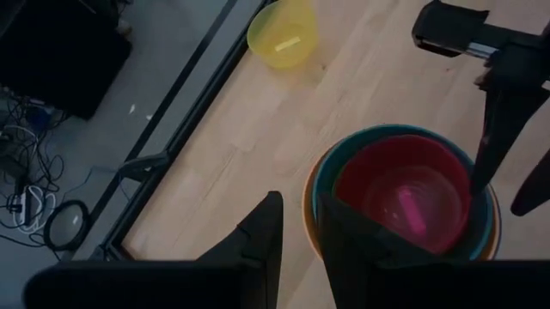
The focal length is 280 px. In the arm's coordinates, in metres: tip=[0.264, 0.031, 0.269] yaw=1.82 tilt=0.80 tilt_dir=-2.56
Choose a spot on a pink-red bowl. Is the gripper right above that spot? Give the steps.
Pink-red bowl: at (404, 193)
Spot straight below the gripper: (354, 251)
Gap right in the picture: about 0.062 m
Gap up in the picture: about 0.054 m
Picture right, in the arm's axes = (cos(yaw), sin(yaw)) = (cos(1.82), sin(1.82)) = (-0.247, 0.969)
Picture up, in the arm's axes = (-sin(yaw), cos(yaw)) = (-0.969, -0.247)
Move = gap right * picture right + gap up * picture up = 0.062 * (-0.247, 0.969) + 0.054 * (-0.969, -0.247) = (-0.068, 0.047) m
New position = tip + move = (0.264, 0.031) + (-0.068, 0.047) = (0.196, 0.078) m
Length of the move = sqrt((-0.068)^2 + 0.047^2) = 0.083 m
Lined up (within 0.02 m)? 0.083 >= 0.02, so no
